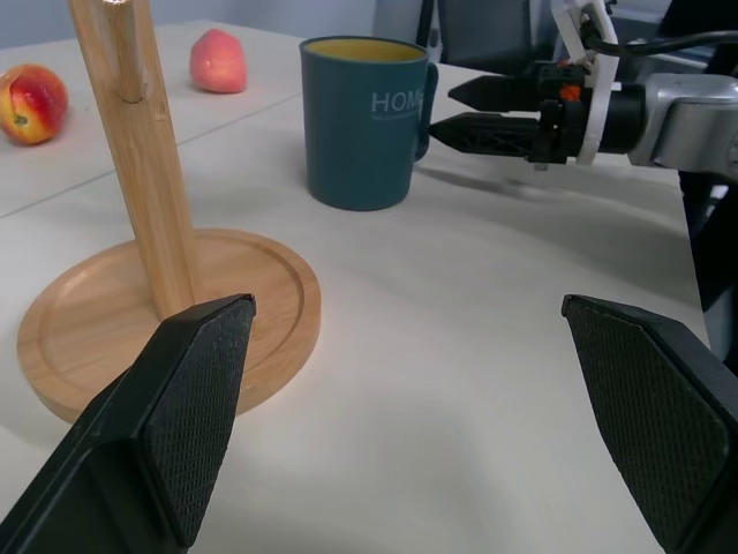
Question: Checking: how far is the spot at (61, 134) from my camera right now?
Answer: I'd estimate 372 mm.

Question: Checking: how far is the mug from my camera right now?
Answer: Looks like 277 mm.

